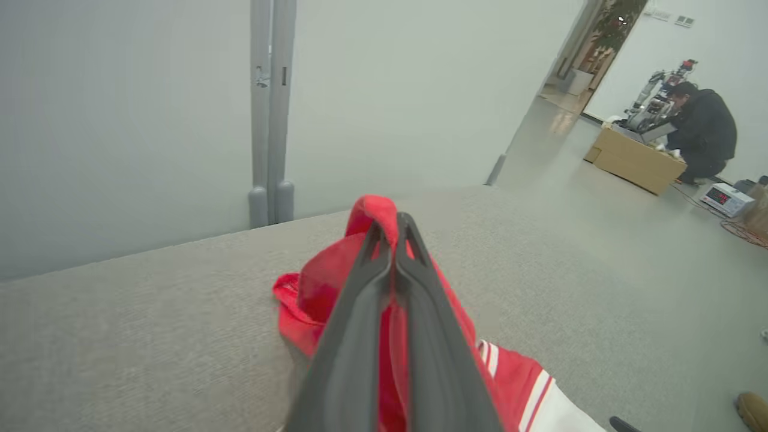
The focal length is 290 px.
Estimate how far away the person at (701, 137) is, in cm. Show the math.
Physical size ≈ 77.9 cm
Edges: (701, 89), (701, 178)
Size in the image = 178 - 89 = 89 px
Distance from the camera = focal length * physical size / size in the image = 290 * 77.9 / 89 = 253.8 cm
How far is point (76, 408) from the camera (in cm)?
19.6
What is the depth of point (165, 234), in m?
0.59
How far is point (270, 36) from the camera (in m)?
0.51
